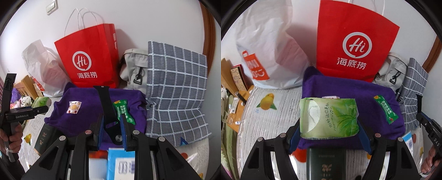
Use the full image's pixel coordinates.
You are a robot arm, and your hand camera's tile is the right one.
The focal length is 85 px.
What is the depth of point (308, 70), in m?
0.27
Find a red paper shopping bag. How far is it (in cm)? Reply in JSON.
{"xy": [353, 41], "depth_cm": 18.7}
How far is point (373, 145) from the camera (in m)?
0.06
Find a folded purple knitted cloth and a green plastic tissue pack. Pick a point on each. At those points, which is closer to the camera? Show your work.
Folded purple knitted cloth: at (373, 97), depth ~ 29.8 cm
Green plastic tissue pack: at (329, 117), depth ~ 9.5 cm
Comparison: 9.5 < 29.8
Closer to the camera: green plastic tissue pack
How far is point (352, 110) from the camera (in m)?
0.10
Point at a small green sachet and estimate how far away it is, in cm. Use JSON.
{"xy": [386, 109], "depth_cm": 26.3}
